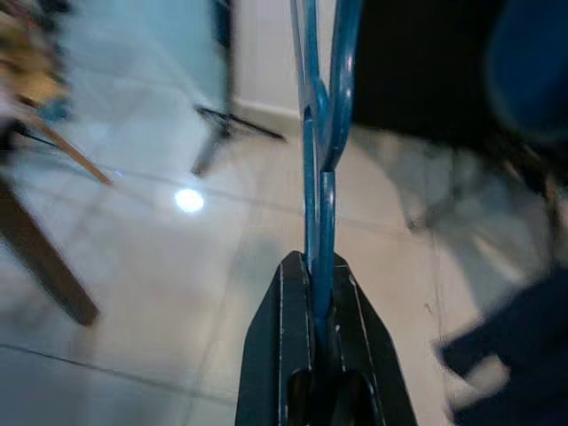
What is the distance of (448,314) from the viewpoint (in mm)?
973

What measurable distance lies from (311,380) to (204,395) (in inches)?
32.69

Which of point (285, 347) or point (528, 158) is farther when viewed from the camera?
point (528, 158)

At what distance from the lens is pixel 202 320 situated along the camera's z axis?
0.874 m

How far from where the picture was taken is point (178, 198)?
3.551 ft

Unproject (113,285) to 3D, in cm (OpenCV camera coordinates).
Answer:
(-42.9, 17.5, 89.1)

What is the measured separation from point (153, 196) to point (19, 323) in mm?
441

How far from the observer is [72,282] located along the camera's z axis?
748 millimetres

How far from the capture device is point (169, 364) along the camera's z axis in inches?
32.03

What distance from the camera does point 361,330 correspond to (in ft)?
0.235

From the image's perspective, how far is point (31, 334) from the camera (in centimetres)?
81.6

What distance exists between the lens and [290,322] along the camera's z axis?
0.072 metres

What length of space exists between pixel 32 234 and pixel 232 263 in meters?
0.474

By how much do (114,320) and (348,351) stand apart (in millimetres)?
911

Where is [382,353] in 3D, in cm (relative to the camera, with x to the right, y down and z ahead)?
(1.8, 2.6, 6.9)

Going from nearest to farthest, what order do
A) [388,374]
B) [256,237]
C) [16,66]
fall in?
[388,374], [16,66], [256,237]

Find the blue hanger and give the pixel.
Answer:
(320,132)
